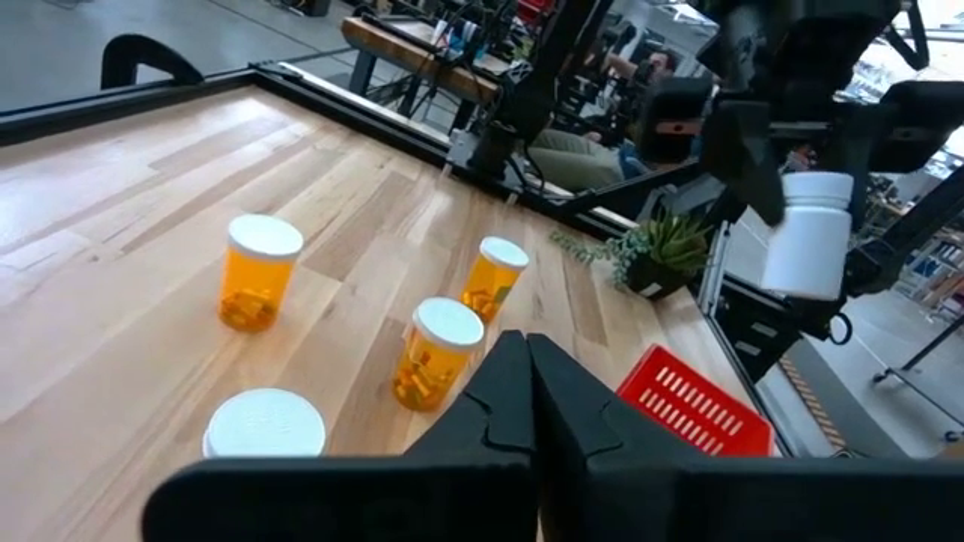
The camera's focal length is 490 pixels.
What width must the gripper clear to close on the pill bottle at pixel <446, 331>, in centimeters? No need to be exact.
4 centimeters
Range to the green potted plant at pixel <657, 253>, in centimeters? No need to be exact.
61 centimeters
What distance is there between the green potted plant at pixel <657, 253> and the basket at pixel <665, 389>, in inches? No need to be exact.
10 inches
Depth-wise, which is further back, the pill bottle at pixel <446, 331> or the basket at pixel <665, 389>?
the basket
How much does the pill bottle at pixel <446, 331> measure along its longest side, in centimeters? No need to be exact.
8 centimeters
